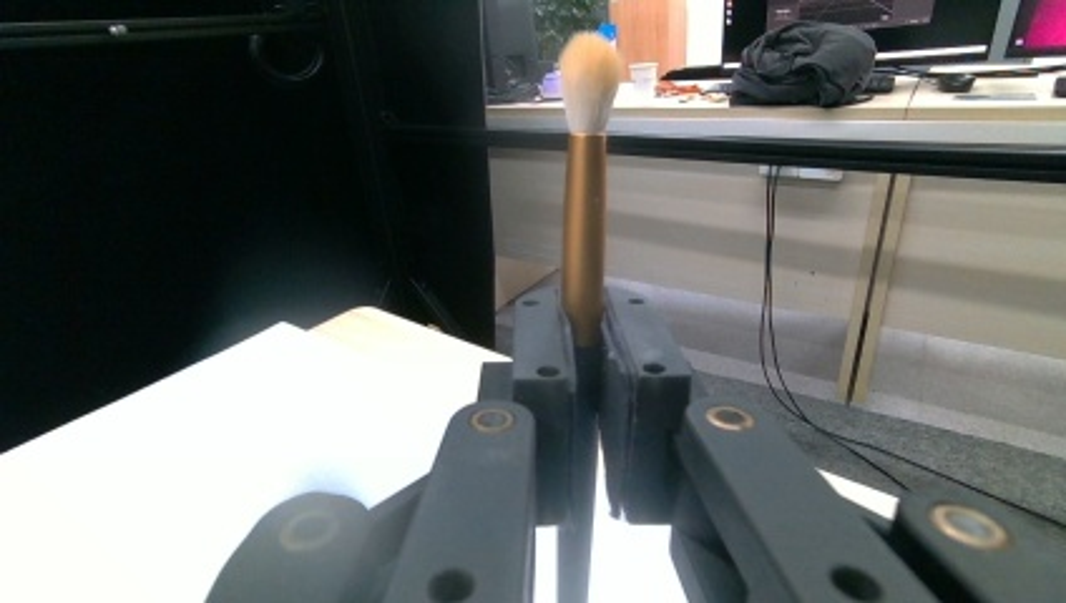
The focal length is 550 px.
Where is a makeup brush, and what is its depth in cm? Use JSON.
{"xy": [589, 64], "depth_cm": 8.6}
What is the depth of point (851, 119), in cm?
108.9
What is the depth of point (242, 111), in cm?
123.6
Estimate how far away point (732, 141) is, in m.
0.932
